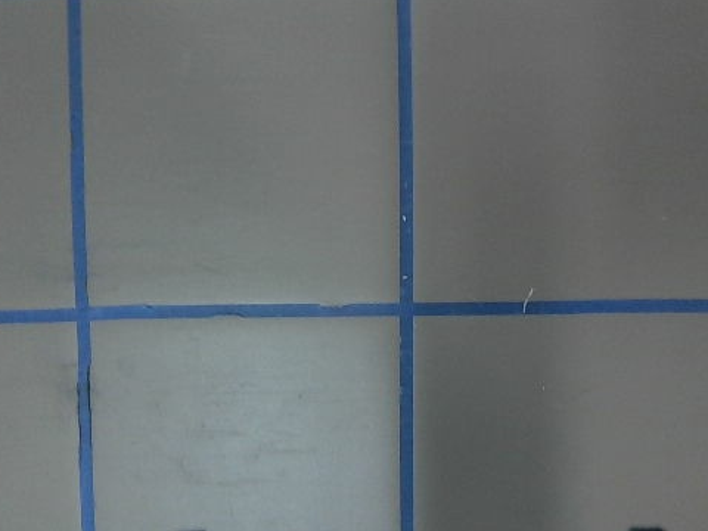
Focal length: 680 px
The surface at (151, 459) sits 20.1 in from the camera.
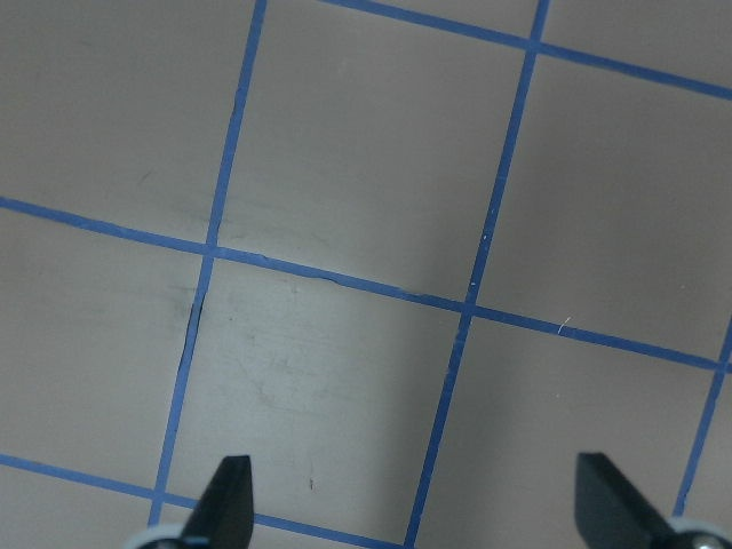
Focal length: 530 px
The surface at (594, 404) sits 19.3 in from the camera.
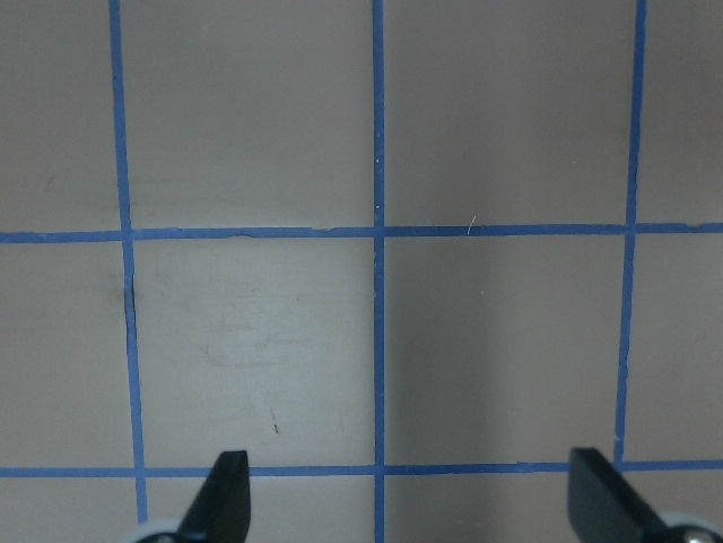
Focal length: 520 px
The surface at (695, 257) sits 19.9 in from the camera.
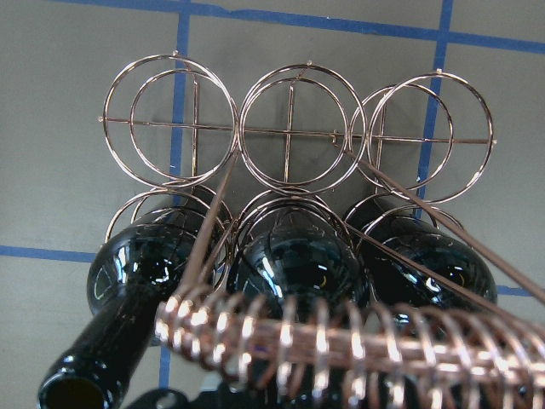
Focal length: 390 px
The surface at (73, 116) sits 14.3 in from the camera.
